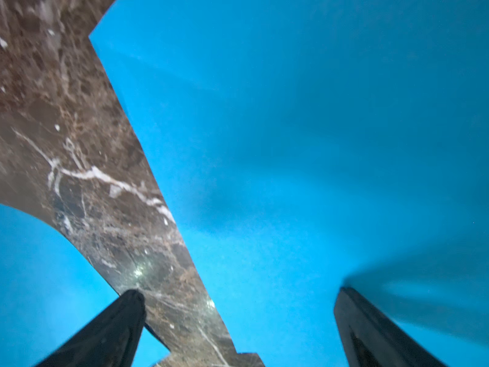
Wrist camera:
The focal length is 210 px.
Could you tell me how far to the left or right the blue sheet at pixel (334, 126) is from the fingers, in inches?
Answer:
About 1.3 in to the right, I think.
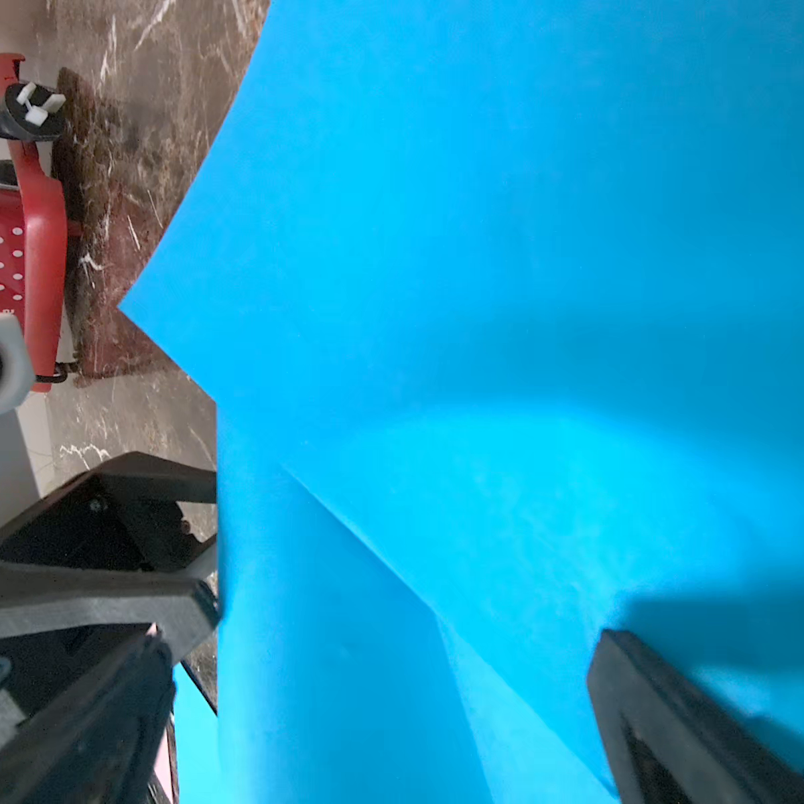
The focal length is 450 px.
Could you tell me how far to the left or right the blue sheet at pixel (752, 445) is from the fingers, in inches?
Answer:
About 2.4 in to the right, I think.
